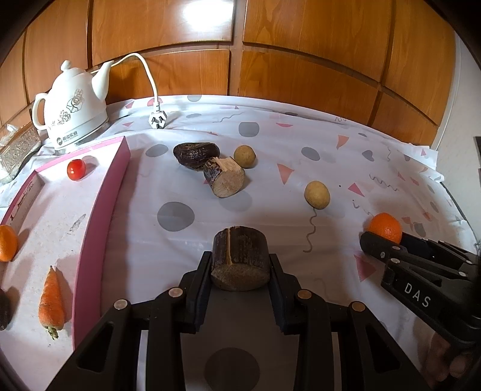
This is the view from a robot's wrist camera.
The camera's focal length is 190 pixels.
What is the distance between the camera and the dark wrinkled oblong fruit @ x=192, y=155? Give it in centimeters. Answer in a sentence.
From the lens, the dark wrinkled oblong fruit @ x=192, y=155 is about 17 centimeters away.
